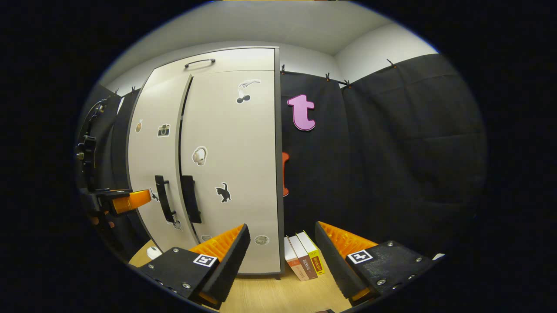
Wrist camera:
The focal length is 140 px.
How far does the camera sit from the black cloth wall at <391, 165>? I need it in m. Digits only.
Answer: 0.615
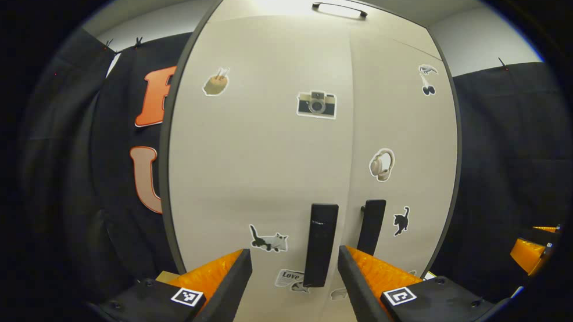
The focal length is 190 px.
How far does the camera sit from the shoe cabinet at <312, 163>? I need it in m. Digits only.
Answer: 0.239
